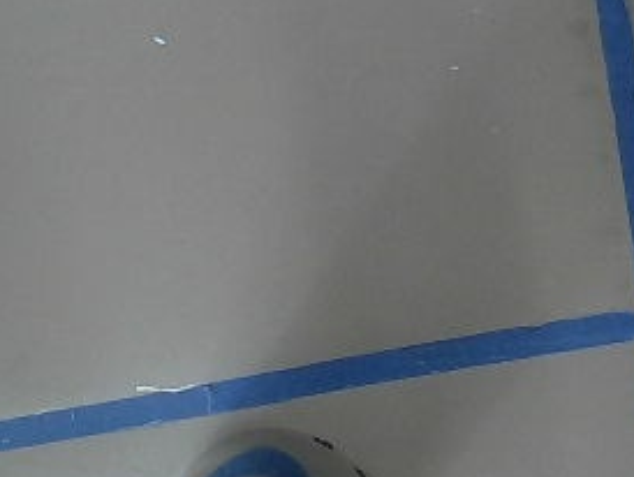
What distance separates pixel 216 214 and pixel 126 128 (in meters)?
0.040

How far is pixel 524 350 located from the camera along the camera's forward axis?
0.341 meters

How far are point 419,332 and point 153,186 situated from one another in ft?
0.316

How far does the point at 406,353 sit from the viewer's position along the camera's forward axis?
34.0cm

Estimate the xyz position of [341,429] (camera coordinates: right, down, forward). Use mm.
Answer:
(8, 61, 339)

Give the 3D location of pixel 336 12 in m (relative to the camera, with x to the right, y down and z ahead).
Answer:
(0.006, -0.070, 0.345)

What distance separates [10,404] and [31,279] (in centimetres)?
4.1

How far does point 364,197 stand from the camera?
342 mm

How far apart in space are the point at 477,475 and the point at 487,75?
12.6 cm

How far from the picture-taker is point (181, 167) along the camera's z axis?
1.122ft

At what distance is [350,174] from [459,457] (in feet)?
0.314

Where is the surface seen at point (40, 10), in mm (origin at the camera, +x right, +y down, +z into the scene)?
(-88, -72, 344)

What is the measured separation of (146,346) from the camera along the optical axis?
33.9 centimetres

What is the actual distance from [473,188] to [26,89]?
0.145 meters

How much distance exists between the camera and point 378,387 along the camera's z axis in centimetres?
34.0

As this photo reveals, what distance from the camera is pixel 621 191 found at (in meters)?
0.344

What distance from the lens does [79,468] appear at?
337 millimetres

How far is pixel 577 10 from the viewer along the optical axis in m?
0.346
